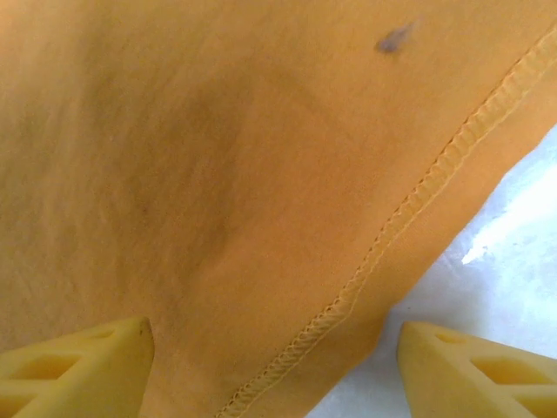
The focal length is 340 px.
- Mirror this picture across its vertical midline: is the stitched hem at pixel (536, 61) now left or right of centre?
- left
- Which side of the gripper, right or left, faces away from the stitched hem at pixel (536, 61) in the camera image?
- left
